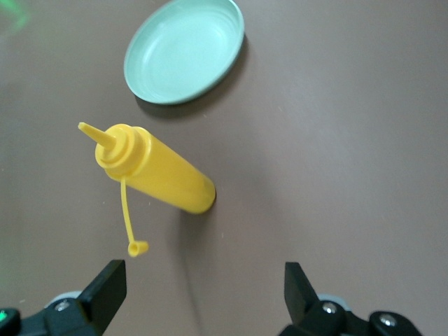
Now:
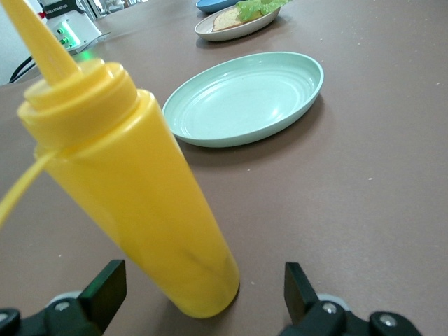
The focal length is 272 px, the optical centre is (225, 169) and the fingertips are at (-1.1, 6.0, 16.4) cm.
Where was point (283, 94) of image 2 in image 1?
[216, 36]
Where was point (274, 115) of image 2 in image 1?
[217, 62]
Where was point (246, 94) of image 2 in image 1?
[188, 41]
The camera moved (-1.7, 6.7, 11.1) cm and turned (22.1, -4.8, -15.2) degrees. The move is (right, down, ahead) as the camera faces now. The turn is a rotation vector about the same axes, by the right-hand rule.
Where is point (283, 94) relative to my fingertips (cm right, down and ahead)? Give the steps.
In image 1: (216, 36)
Lens distortion: small
With the camera's turn undone = (216, 36) rotated by (-22.1, 4.8, 15.2) degrees = (257, 154)
Shift in y = 154 − 94 = 60 px
Pixels from centre = 154 − 169 = -15 px
Depth = (focal length × move down − pixels from centre × move ahead) ÷ shift = (272 × 6.7 − (-15) × 11.1) ÷ 60 = (1822.4 − (-166.5)) ÷ 60 = 1988.9 ÷ 60 = 33.1 cm
Right of the camera = (x − centre x) × depth ÷ focal length = (283 − 225) × 33.1 ÷ 272 = 7.1 cm
Down from the camera = (y − centre y) × depth ÷ focal length = (94 − 169) × 33.1 ÷ 272 = -9.1 cm
Offset = (right, down, depth) − fingertips = (7.1, -9.1, 33.1) − (-1.1, 6.0, 16.4) = (8.2, -15.1, 16.7) cm
If I closed now, would that point be between the fingertips? no
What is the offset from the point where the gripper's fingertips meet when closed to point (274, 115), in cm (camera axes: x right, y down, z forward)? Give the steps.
In image 1: (217, 62)
Lens distortion: small
With the camera's turn undone = (217, 62) rotated by (-22.1, 4.8, 15.2) degrees = (253, 175)
Shift in y = 175 − 115 = 60 px
Pixels from centre = 175 − 169 = 6 px
Depth = (focal length × move down − pixels from centre × move ahead) ÷ shift = (272 × 6.7 − 6 × 11.1) ÷ 60 = (1822.4 − 66.6) ÷ 60 = 1755.8 ÷ 60 = 29.3 cm
Right of the camera = (x − centre x) × depth ÷ focal length = (274 − 225) × 29.3 ÷ 272 = 5.3 cm
Down from the camera = (y − centre y) × depth ÷ focal length = (115 − 169) × 29.3 ÷ 272 = -5.8 cm
Offset = (right, down, depth) − fingertips = (5.3, -5.8, 29.3) − (-1.1, 6.0, 16.4) = (6.4, -11.8, 12.9) cm
If I closed now, would that point be between the fingertips? no
